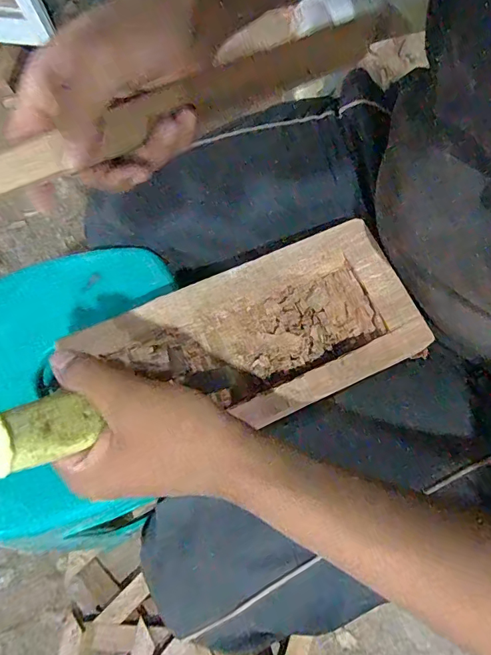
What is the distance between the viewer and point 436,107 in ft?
0.952

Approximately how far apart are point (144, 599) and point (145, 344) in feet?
2.047

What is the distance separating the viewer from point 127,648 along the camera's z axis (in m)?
0.808

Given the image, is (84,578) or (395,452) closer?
(395,452)

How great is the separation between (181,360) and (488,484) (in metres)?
0.270

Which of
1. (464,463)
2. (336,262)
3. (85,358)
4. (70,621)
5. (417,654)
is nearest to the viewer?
(85,358)

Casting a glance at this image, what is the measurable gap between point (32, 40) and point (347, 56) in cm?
123.8

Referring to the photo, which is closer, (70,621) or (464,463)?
(464,463)

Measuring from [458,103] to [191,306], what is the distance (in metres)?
0.270

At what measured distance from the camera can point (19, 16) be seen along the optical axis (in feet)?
3.832

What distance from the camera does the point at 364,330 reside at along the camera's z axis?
384 mm

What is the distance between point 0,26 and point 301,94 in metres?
1.214

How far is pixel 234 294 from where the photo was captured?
0.397 meters

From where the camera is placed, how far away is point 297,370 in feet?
1.265

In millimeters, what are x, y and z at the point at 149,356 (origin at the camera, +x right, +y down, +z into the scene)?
(-77, 22, 387)

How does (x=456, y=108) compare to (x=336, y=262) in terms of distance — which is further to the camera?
(x=336, y=262)

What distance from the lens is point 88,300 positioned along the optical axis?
46.7 centimetres

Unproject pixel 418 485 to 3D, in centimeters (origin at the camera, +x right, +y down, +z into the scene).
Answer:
(14.4, 12.8, 35.4)

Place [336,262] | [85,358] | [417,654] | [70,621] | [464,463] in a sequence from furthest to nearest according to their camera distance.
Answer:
1. [70,621]
2. [417,654]
3. [336,262]
4. [464,463]
5. [85,358]

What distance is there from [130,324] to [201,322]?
59mm

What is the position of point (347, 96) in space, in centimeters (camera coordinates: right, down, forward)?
(10.9, -24.6, 42.3)

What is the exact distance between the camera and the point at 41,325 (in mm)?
463

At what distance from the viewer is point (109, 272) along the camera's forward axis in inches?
18.42
